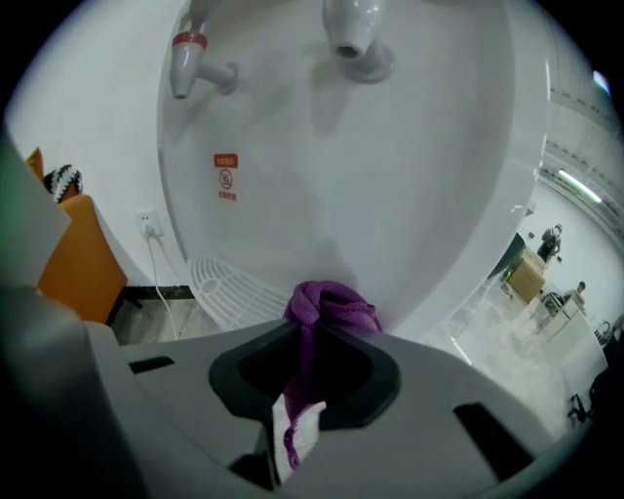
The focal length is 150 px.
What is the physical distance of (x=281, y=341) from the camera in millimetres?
83

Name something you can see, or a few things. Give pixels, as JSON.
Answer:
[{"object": "dispenser", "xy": [390, 195]}, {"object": "purple cloth", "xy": [331, 303]}]

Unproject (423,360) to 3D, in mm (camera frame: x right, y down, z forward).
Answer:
(52, 53, 49)

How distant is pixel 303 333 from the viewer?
0.330ft

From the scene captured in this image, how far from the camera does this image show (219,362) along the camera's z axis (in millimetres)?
49

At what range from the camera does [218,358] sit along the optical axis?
51 mm

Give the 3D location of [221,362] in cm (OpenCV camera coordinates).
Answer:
(-4.0, 5.1, 4.9)

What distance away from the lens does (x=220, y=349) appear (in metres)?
0.058

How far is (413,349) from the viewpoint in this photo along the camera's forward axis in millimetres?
60

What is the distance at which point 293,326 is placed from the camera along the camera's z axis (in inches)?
3.83

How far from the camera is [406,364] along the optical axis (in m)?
0.049
